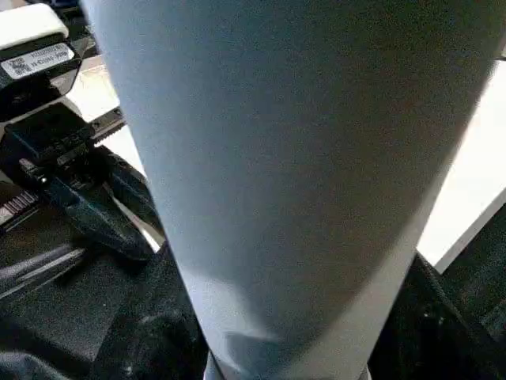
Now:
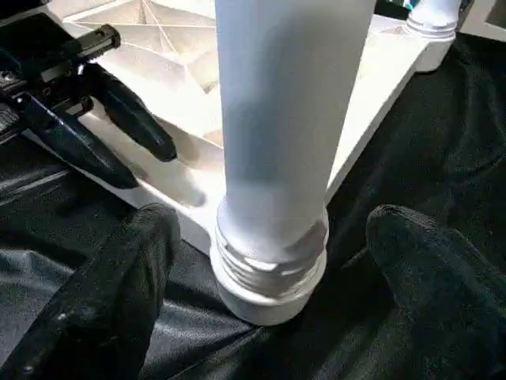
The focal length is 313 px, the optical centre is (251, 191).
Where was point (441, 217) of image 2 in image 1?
out of view
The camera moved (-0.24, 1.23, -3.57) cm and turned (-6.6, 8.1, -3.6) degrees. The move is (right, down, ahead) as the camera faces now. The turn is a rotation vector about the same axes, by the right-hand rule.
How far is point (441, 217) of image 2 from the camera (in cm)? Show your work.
In image 1: out of view, so can't triangulate
Estimated depth ≈ 21.5 cm
